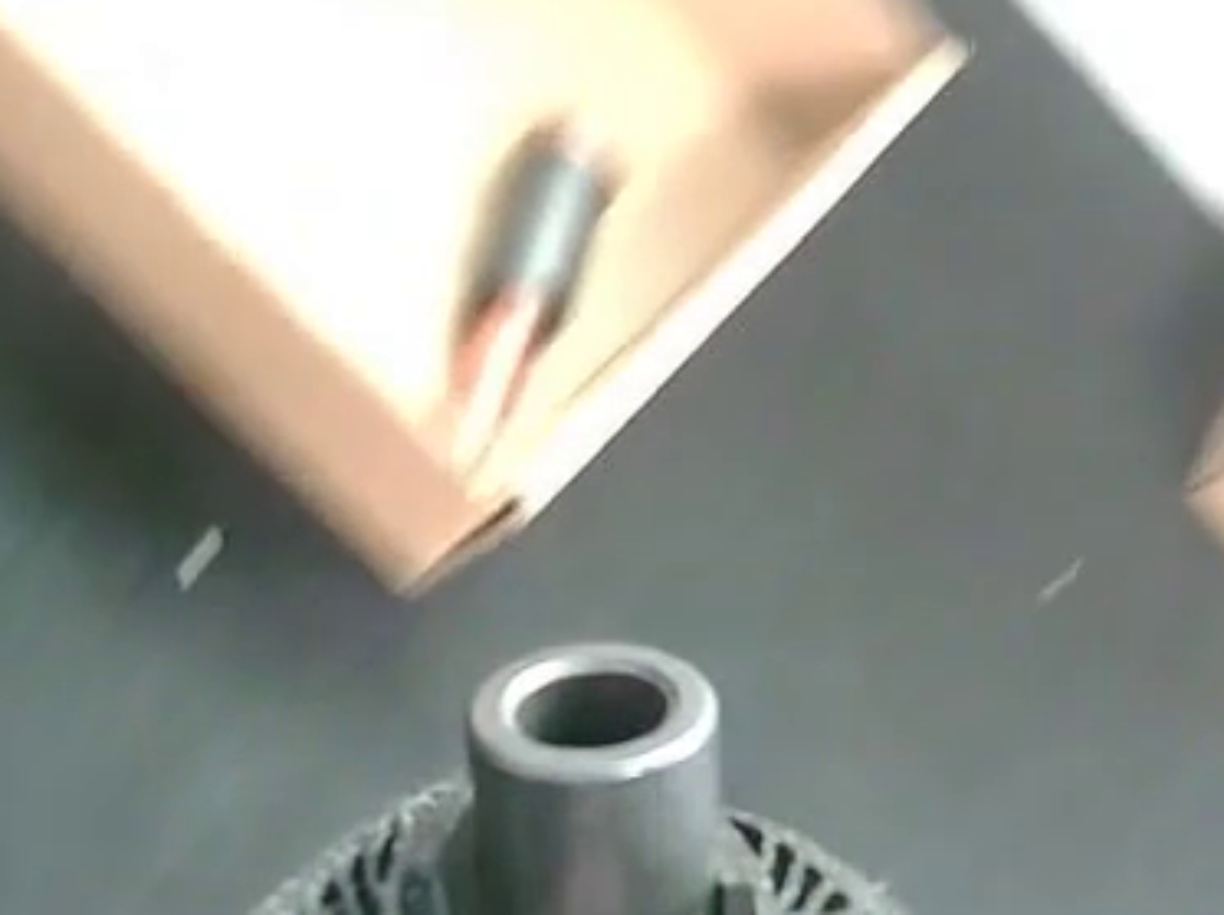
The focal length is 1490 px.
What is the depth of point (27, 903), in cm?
20.2
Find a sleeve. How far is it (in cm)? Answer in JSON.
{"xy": [592, 821], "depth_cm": 10.8}
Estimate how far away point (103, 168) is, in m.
0.218
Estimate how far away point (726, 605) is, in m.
0.286
